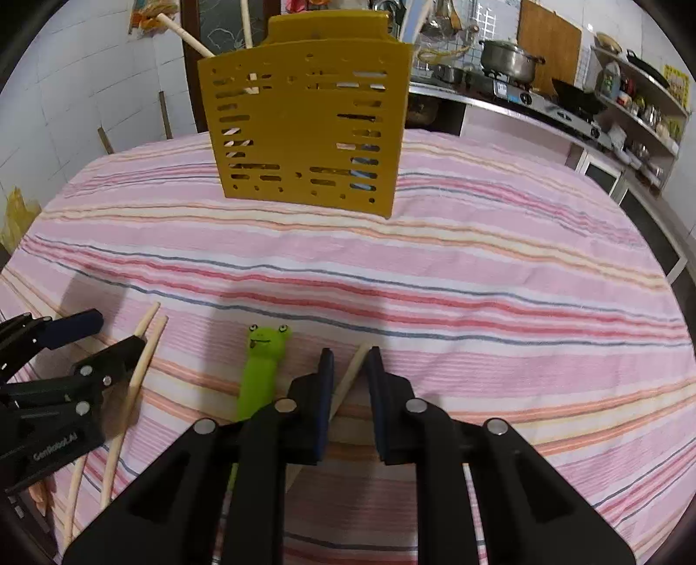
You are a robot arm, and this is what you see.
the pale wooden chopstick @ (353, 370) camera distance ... 12.1 centimeters.
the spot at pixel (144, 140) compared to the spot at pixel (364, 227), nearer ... The spot at pixel (364, 227).
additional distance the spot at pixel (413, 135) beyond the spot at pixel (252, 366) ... 18.0 centimeters.
